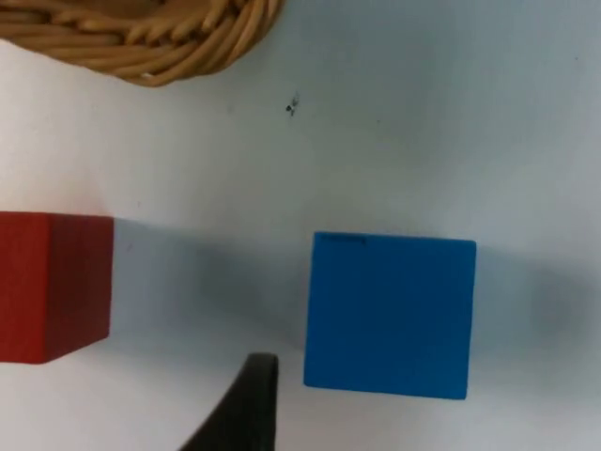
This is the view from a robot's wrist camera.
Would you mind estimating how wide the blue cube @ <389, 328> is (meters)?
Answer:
0.049 m or so.
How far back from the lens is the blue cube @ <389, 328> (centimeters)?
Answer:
Roughly 17.5 cm from the viewpoint.
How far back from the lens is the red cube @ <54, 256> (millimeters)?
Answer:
Around 190 mm.
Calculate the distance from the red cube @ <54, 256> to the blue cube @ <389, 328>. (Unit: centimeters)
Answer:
Straight line: 11.1 cm.
